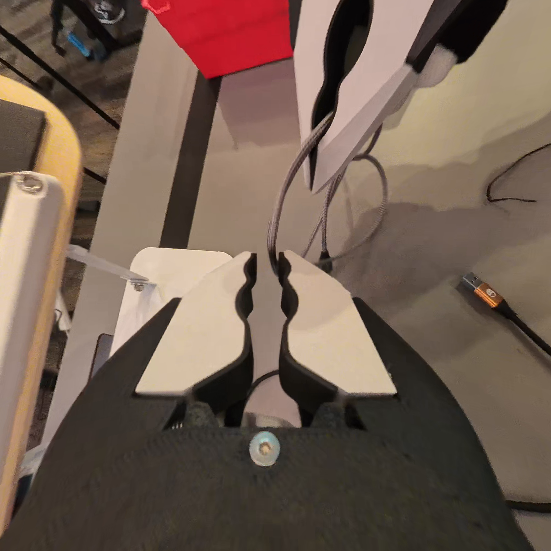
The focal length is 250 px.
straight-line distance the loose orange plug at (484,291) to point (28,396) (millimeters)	312
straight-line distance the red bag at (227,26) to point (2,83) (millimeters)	237
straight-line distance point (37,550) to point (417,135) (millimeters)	326
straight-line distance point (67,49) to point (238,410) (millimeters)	3248
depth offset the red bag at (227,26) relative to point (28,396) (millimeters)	144
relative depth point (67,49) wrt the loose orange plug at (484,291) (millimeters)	1863
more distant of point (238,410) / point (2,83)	point (238,410)
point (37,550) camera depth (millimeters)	36
